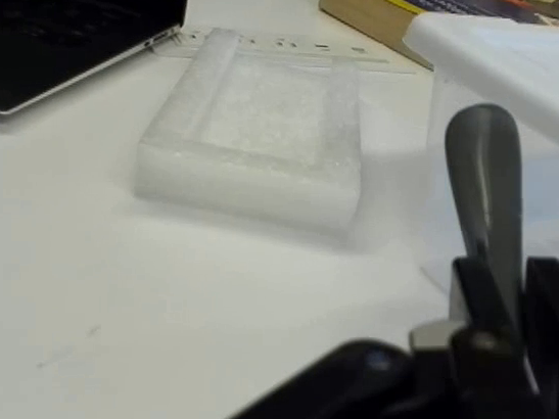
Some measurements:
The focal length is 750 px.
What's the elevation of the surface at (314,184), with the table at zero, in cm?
2.5
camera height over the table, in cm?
19.9
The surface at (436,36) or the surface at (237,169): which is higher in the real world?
surface at (436,36)
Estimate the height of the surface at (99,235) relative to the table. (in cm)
0.0
